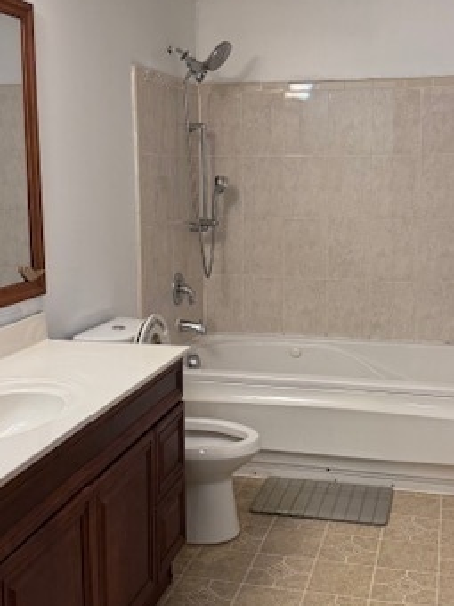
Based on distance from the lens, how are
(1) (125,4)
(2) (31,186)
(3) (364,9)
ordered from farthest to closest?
(3) (364,9) → (1) (125,4) → (2) (31,186)

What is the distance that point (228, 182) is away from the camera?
4.32m

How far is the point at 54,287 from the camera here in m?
2.83

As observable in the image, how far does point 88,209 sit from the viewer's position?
10.0ft

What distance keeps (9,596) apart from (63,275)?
4.58 ft

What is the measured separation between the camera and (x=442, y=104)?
393 cm

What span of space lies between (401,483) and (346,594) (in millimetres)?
953

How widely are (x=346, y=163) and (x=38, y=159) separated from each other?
197 cm

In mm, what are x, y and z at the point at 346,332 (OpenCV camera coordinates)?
(662, 162, 4294)

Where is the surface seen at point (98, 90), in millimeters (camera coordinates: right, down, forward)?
(-502, -838, 3093)

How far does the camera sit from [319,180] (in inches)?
166

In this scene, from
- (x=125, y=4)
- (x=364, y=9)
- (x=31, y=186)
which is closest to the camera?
(x=31, y=186)

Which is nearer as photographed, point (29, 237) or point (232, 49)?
point (29, 237)

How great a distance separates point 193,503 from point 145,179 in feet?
4.73

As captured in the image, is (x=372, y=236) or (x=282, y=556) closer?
(x=282, y=556)

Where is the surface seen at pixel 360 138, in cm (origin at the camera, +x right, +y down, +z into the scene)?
(71, -87, 410)

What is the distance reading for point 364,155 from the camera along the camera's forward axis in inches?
162

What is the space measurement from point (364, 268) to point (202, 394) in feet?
3.84

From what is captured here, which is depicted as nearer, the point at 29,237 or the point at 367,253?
the point at 29,237

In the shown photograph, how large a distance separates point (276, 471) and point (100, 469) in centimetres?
172

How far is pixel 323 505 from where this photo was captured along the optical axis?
3366mm

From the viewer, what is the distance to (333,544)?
3034 millimetres

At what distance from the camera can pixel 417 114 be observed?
3.98 metres
